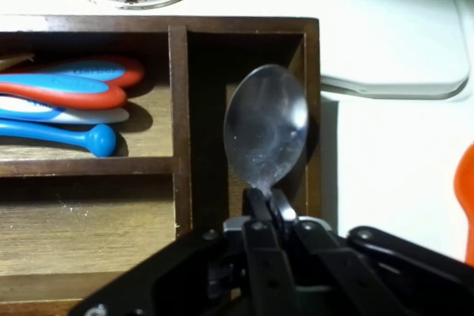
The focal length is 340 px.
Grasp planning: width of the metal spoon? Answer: 5.1 cm
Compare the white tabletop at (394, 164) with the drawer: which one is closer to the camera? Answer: the drawer
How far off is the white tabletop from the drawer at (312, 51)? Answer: 11.1 cm
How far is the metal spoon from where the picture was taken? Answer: 17.1 cm
